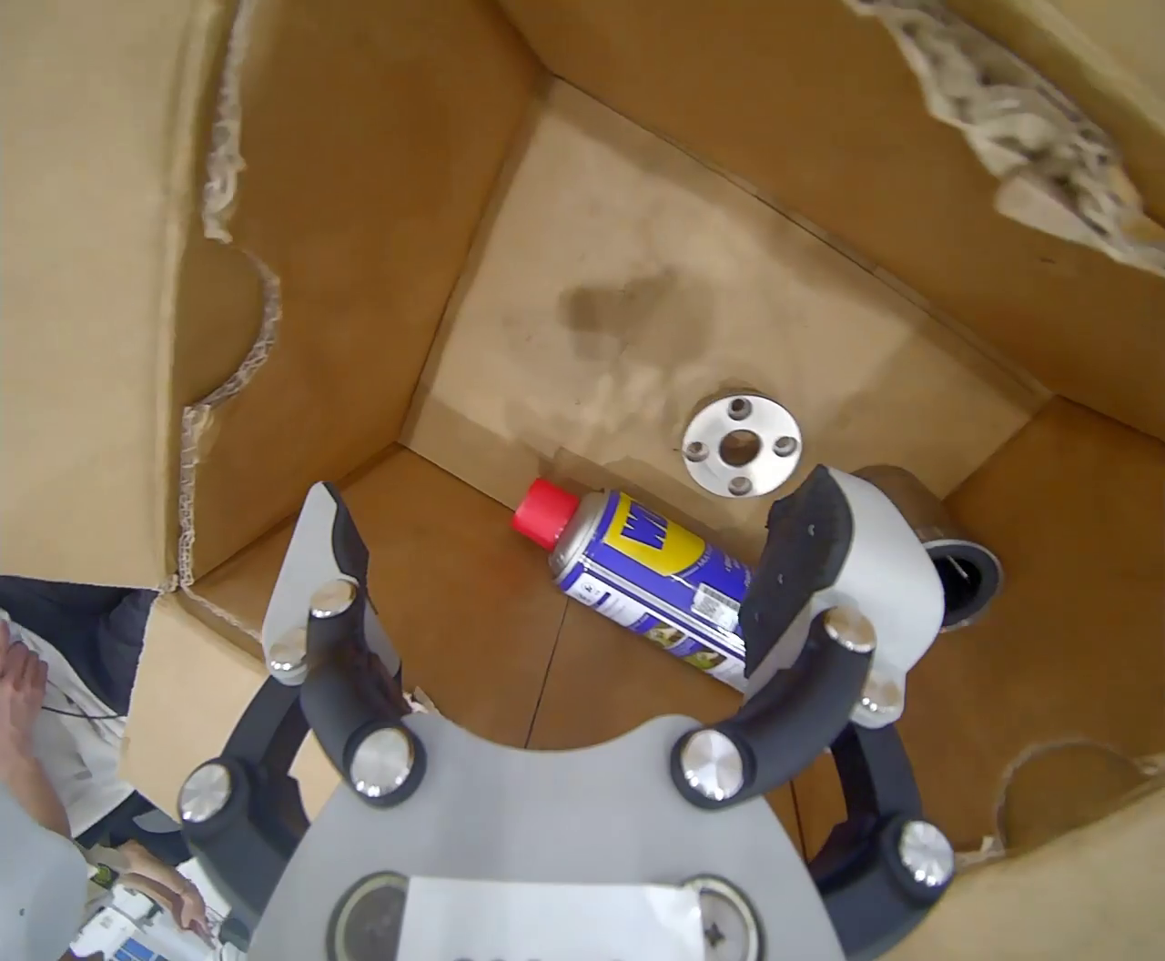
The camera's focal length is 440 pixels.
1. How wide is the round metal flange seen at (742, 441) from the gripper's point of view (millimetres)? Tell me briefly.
Edge to edge, the round metal flange seen at (742, 441) spans 62 mm.
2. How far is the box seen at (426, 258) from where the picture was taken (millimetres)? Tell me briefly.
The camera is separated from the box seen at (426, 258) by 201 mm.
